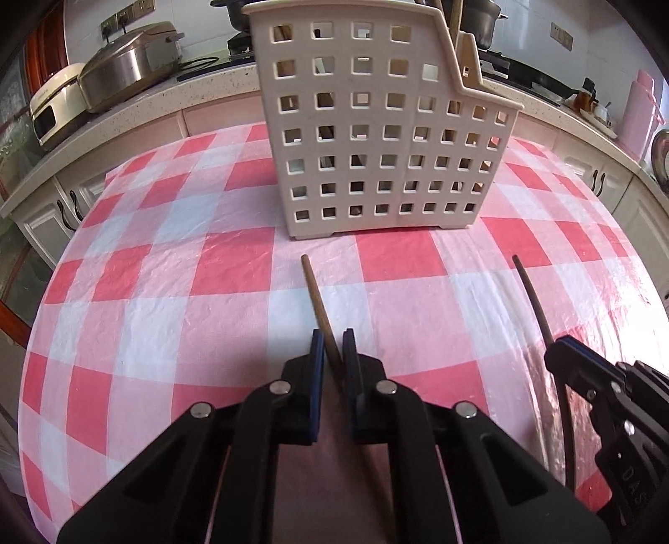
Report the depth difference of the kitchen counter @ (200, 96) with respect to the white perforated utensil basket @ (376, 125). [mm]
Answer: roughly 150 mm
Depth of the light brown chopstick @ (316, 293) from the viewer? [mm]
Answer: roughly 148 mm
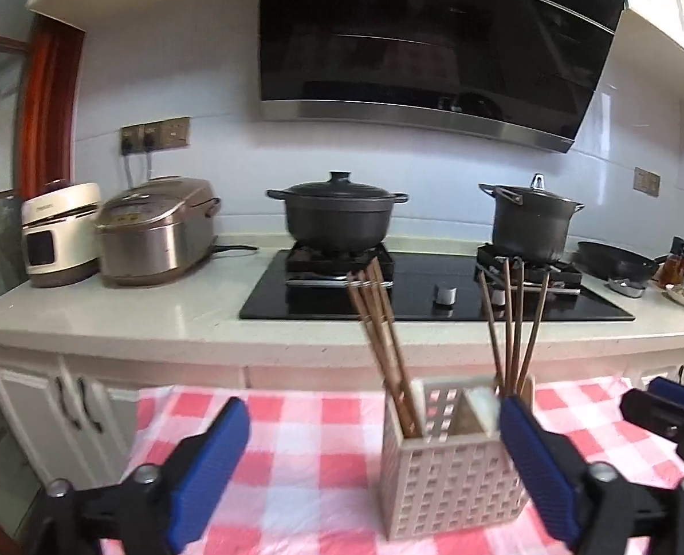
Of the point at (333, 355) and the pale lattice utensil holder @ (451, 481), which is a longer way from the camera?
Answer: the point at (333, 355)
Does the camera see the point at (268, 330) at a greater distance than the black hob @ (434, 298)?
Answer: no
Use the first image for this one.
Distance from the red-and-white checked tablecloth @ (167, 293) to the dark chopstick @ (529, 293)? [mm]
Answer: roughly 254 mm
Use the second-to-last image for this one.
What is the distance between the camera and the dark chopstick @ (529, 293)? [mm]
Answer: roughly 146 mm
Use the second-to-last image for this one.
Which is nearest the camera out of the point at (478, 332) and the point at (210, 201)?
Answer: the point at (478, 332)
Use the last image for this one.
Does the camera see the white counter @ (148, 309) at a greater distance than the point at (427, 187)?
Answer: no
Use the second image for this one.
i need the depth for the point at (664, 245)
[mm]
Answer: roughly 1057 mm
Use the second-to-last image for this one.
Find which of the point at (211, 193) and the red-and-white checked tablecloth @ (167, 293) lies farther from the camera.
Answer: the point at (211, 193)
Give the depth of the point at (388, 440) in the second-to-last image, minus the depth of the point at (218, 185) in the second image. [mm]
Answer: -922 mm
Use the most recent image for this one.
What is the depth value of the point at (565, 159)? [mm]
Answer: roughly 977 mm
